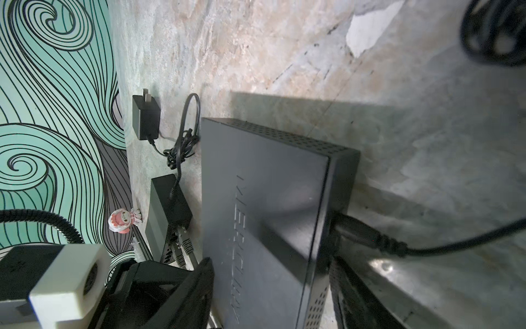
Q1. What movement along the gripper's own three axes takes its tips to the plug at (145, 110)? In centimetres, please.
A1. 16.5 centimeters to the left; 3.3 centimeters up; 18.9 centimeters forward

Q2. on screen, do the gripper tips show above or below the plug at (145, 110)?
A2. below

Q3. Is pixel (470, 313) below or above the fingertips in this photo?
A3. below

